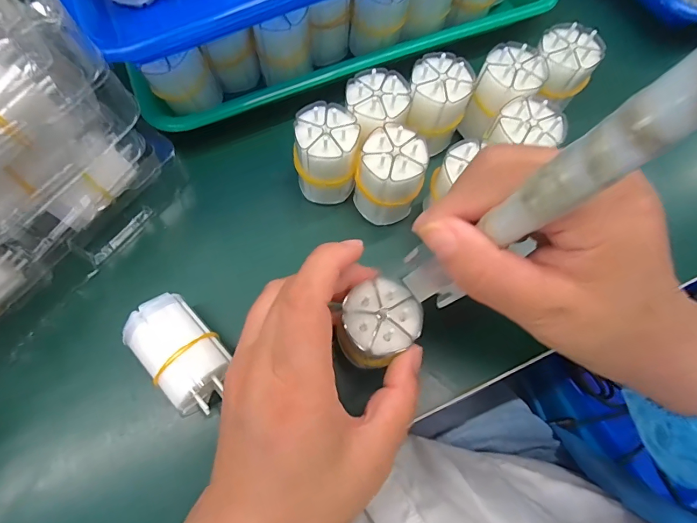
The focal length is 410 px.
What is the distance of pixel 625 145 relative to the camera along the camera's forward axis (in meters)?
0.113

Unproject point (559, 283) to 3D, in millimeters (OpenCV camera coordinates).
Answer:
(78, 8, 158)

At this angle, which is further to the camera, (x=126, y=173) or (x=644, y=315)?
(x=126, y=173)

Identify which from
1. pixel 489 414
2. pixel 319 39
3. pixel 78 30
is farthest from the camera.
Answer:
pixel 489 414

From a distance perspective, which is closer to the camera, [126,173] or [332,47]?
[126,173]

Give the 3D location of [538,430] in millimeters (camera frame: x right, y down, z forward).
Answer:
(180, 162, 404)

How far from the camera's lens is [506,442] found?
377 mm

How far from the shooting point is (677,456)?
23.0 centimetres

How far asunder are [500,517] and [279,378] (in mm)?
148

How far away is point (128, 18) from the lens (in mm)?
247

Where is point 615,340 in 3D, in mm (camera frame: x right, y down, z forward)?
(101, 30, 163)

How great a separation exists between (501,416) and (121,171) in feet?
1.270

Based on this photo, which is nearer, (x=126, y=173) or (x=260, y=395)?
(x=260, y=395)

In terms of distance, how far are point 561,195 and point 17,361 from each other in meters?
0.301

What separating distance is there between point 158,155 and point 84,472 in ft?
0.988

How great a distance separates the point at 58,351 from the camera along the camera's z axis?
25.4 centimetres

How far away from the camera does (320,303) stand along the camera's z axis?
167 mm

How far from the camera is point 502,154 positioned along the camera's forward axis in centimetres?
16.9

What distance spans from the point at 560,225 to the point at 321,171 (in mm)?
135

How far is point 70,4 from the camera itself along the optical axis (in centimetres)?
22.5

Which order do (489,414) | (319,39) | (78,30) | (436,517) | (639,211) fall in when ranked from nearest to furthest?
1. (639,211)
2. (78,30)
3. (436,517)
4. (319,39)
5. (489,414)

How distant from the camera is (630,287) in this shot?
15.4cm

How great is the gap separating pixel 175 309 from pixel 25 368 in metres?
0.115
